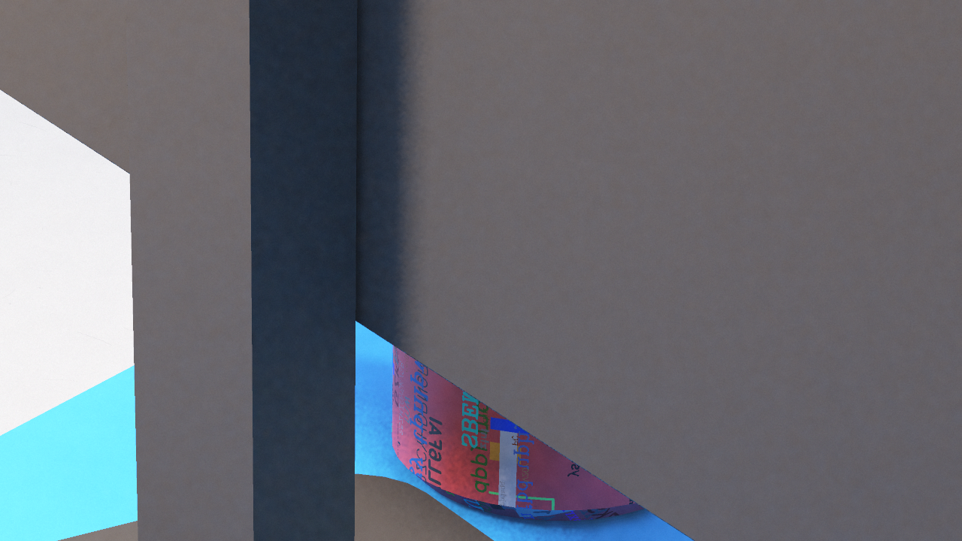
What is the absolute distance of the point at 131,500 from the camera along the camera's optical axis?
857 mm

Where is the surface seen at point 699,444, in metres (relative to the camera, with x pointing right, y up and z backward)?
(0.039, -0.031, -0.572)

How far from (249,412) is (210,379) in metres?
0.018

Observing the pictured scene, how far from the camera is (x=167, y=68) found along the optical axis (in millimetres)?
667

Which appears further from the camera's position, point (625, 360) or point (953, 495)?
point (625, 360)

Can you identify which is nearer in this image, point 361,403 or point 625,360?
point 625,360

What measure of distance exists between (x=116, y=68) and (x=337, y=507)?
132mm

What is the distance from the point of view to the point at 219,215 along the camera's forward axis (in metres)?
0.659

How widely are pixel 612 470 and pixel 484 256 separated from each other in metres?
0.054

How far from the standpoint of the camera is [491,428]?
2.748 ft

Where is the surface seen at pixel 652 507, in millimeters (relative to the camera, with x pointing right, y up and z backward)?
(32, -44, -589)

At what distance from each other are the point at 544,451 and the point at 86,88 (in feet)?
0.527

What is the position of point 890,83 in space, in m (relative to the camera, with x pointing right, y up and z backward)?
(0.066, 0.030, -0.506)

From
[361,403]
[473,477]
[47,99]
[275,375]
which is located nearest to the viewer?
[275,375]

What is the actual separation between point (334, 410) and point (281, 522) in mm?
27

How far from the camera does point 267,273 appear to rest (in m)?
0.654

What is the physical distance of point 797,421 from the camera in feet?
1.787

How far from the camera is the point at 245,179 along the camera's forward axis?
646mm

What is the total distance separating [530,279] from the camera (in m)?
0.610

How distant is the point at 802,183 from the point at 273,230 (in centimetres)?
15.4

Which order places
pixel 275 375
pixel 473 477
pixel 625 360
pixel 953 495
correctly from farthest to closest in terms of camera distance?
pixel 473 477 → pixel 275 375 → pixel 625 360 → pixel 953 495

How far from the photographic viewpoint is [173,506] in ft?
2.316

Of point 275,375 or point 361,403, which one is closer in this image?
point 275,375
